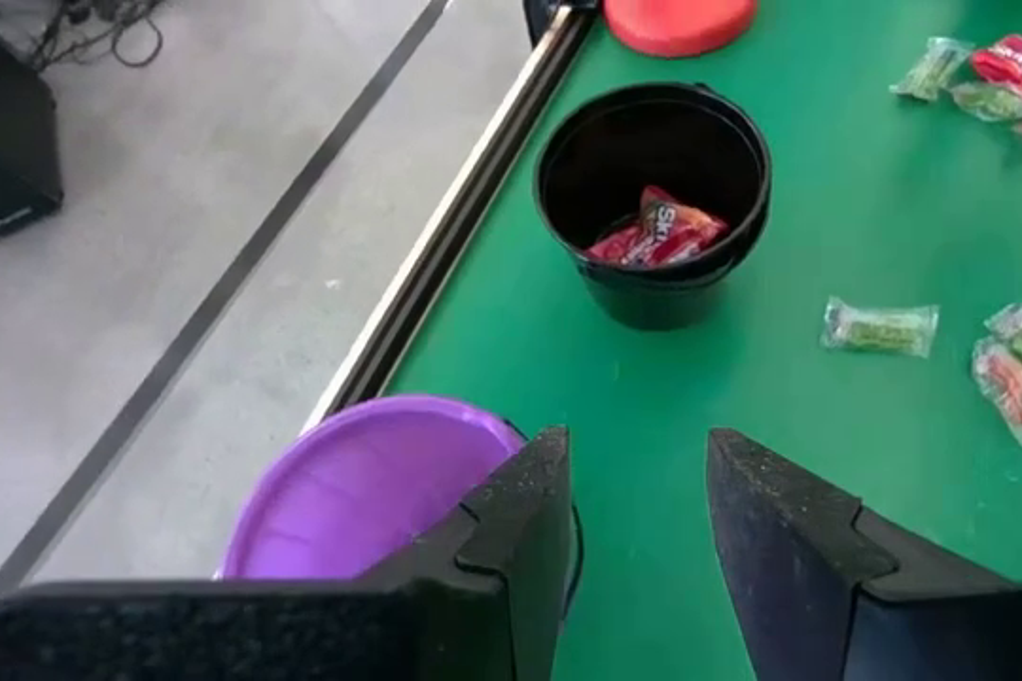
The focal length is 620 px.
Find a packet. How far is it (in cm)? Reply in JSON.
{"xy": [884, 330], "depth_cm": 42.6}
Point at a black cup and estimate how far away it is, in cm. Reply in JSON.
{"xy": [661, 135], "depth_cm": 43.5}
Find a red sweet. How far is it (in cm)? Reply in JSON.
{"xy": [1009, 63], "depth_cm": 49.3}
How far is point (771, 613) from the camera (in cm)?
7.8
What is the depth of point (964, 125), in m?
0.491
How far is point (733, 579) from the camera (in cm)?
9.1
